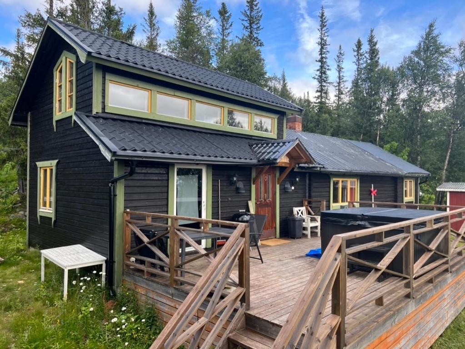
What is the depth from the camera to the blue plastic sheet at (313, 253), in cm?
634.8
